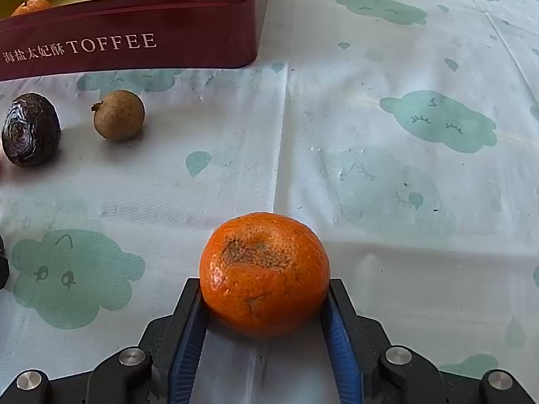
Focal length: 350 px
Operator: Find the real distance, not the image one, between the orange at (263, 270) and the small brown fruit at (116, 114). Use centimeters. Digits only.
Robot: 10.5
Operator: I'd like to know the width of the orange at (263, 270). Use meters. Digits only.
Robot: 0.039
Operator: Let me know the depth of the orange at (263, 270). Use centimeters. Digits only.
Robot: 9.9
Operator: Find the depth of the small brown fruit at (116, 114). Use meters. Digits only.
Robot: 0.151
